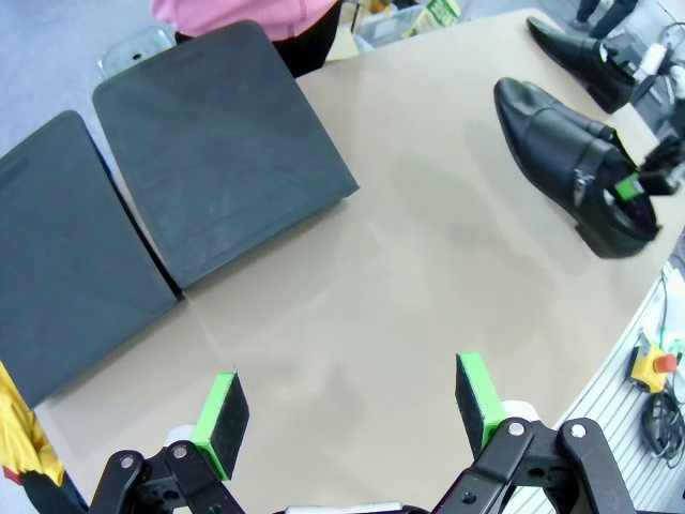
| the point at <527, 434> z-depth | 0.088 metres |
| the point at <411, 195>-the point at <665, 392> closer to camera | the point at <411, 195> |
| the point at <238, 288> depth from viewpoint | 0.421 metres |
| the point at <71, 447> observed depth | 0.331 metres |
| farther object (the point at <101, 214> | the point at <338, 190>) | the point at <338, 190> |
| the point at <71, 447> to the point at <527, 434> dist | 0.468 metres |
